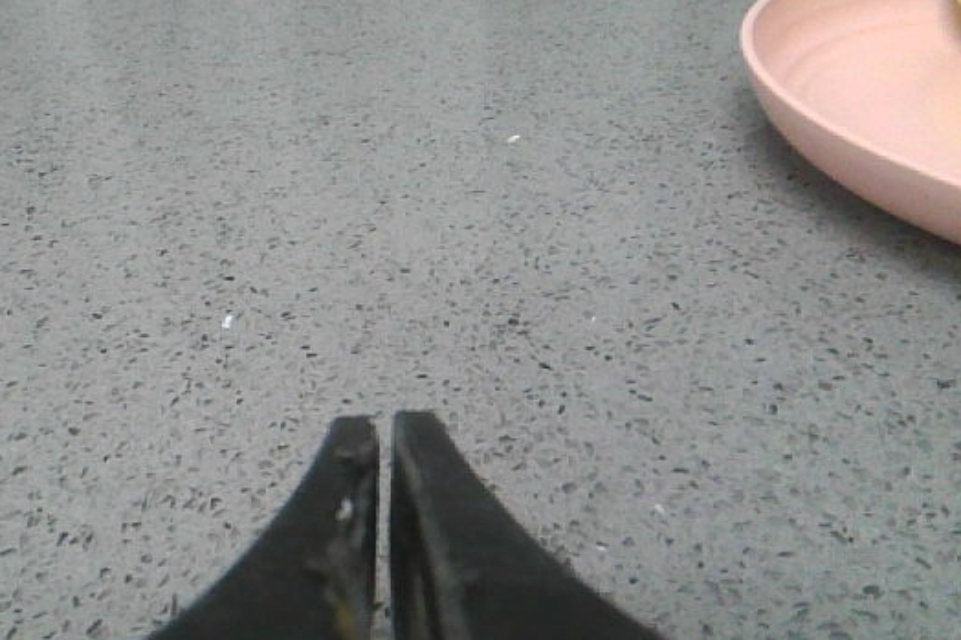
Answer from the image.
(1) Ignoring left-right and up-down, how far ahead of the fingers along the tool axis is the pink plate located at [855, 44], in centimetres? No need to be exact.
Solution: 22
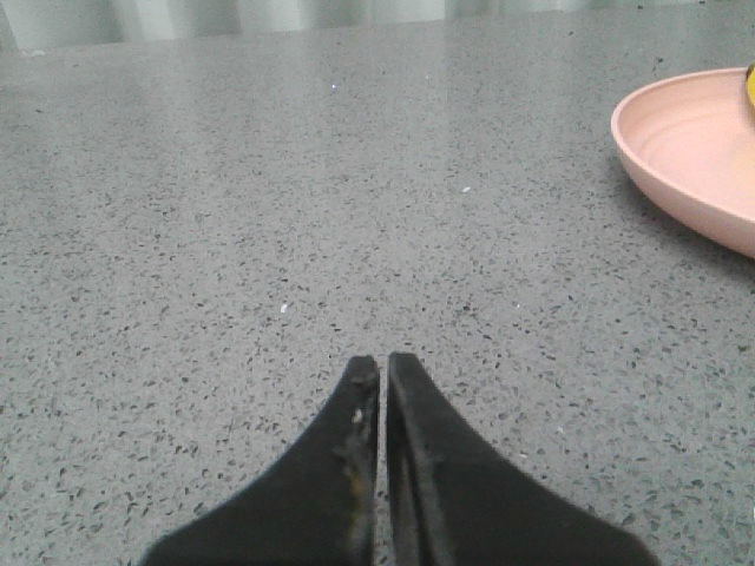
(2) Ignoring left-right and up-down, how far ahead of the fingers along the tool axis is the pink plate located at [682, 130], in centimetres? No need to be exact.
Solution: 22
